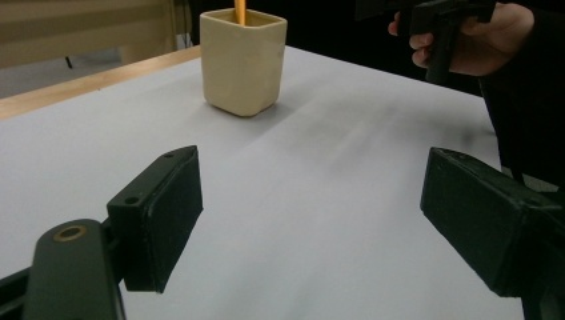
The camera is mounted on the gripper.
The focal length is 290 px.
the cup breadth = 97 mm
